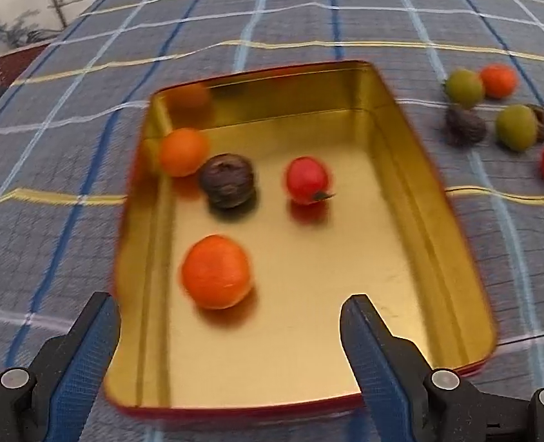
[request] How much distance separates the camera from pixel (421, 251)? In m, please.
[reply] About 0.234m.
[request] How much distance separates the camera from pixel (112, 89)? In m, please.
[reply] About 0.390m.
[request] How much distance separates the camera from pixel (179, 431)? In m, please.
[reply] About 0.182m.
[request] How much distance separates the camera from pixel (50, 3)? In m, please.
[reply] About 1.139m.
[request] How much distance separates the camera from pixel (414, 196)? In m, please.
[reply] About 0.248m.
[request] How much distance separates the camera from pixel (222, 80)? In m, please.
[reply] About 0.288m.
